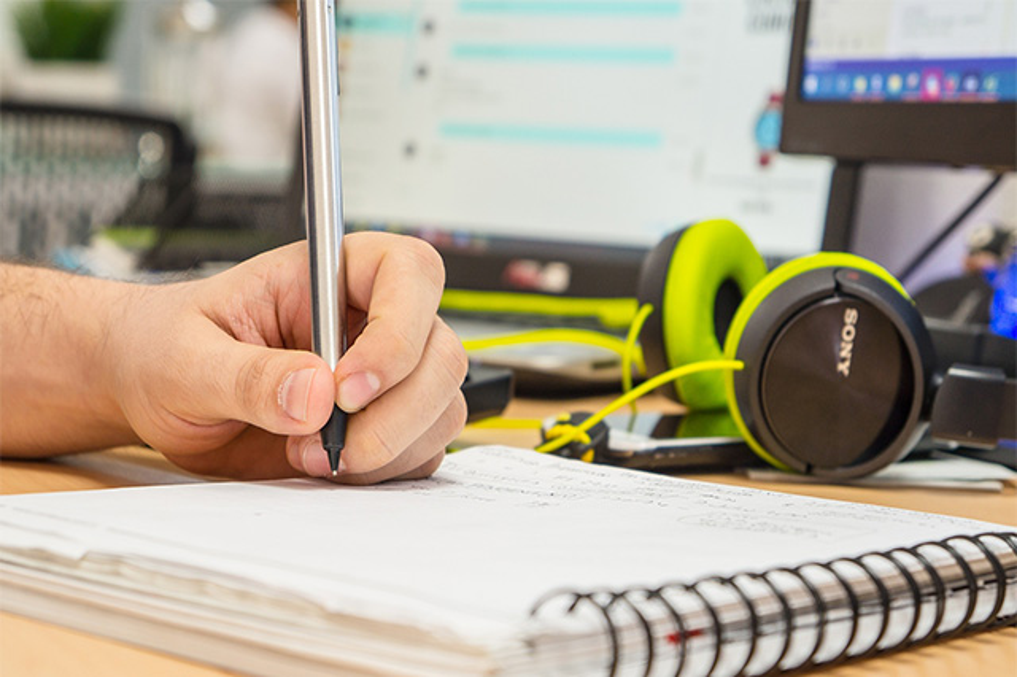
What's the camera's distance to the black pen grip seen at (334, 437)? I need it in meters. 0.520m.
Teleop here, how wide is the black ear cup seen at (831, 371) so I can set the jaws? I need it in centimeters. 7.3cm.
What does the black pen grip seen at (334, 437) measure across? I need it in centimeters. 0.7cm.
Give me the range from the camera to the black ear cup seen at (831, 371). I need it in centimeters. 60.4cm.
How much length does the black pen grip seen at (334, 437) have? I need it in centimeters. 1.9cm.
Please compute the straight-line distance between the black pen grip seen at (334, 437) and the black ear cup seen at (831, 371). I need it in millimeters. 176mm.
